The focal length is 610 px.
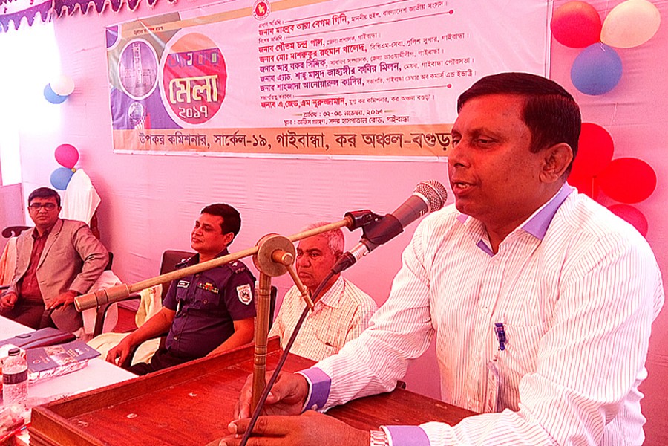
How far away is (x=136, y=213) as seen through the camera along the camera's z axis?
5.00 metres

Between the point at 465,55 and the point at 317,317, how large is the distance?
4.71 ft

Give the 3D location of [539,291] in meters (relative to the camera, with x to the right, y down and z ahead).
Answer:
(0.45, 0.15, 1.36)

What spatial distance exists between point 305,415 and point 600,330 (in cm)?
59

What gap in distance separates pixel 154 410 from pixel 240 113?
2932 mm

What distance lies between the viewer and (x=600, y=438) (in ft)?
3.98

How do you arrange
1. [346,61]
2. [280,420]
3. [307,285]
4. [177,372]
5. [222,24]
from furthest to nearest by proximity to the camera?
[222,24] > [346,61] > [307,285] > [177,372] > [280,420]

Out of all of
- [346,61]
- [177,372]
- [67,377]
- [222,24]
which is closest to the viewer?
[177,372]

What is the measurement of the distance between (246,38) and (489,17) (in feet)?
5.50

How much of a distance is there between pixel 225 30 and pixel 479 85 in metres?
2.97

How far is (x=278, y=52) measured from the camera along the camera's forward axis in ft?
12.3

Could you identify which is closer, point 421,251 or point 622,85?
point 421,251

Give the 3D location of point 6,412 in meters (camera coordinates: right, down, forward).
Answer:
(-0.93, 0.54, 1.74)

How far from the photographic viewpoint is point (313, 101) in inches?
142

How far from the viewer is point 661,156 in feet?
8.11

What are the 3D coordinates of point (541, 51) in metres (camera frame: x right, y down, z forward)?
(0.91, -0.75, 2.70)

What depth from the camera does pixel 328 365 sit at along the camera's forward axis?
1455 mm

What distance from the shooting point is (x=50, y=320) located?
3887mm

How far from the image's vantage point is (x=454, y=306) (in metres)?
1.52

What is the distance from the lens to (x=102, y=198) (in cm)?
527

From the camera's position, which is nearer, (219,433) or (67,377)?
(219,433)

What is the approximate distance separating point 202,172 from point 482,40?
2.28 m

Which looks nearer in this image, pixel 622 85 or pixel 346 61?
pixel 622 85
